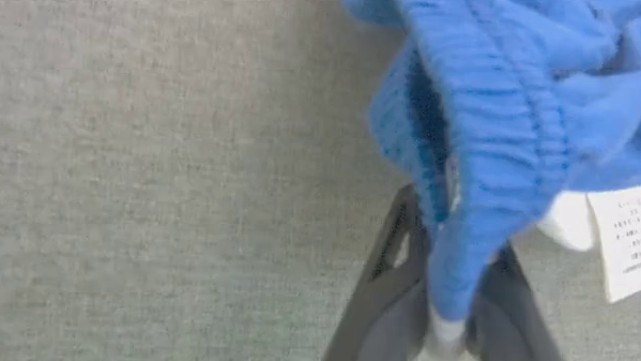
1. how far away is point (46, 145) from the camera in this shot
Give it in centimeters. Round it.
16 centimeters
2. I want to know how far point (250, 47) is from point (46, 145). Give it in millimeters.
69 millimeters
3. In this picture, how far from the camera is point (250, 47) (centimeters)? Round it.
19 centimeters
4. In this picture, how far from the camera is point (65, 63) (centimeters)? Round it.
17 centimeters
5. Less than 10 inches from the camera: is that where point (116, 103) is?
yes
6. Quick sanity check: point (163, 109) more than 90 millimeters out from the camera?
yes
